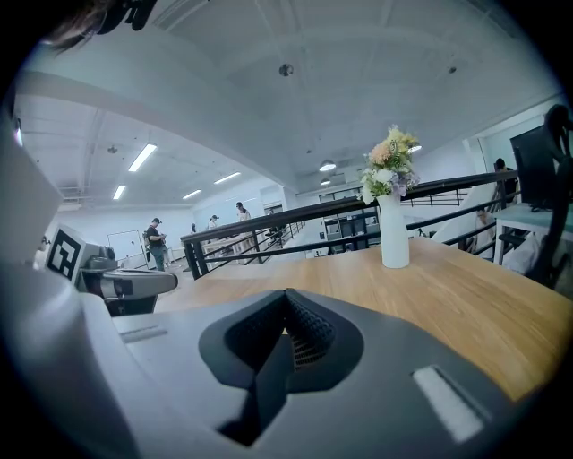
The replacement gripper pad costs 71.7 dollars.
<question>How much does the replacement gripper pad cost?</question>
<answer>71.7 dollars</answer>
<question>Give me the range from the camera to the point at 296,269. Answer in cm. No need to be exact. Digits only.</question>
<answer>57</answer>
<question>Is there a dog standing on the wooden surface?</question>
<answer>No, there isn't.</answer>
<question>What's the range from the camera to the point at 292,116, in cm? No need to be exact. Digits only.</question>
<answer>278</answer>
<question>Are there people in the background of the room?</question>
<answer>Yes, there are.</answer>
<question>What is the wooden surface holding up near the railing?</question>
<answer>A white vase of flowers is standing on the wooden surface.</answer>
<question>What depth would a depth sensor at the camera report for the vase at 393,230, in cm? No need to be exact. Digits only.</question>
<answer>36</answer>
